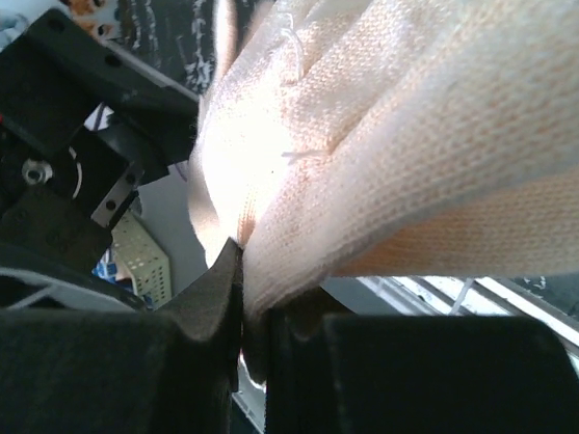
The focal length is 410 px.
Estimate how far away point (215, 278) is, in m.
0.096
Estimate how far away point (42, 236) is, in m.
0.200
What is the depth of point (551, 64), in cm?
6.1
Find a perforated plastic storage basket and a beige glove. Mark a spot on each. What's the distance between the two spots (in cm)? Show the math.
Perforated plastic storage basket: pixel (137, 252), depth: about 82.2 cm
Beige glove: pixel (399, 127), depth: about 7.3 cm
Gap in the image plane: about 31.3 cm
Depth gap = 82.2 - 7.3 = 74.9 cm
Distance = sqrt(gap in the image plane^2 + depth gap^2) = sqrt(31.3^2 + 74.9^2) = 81.2 cm
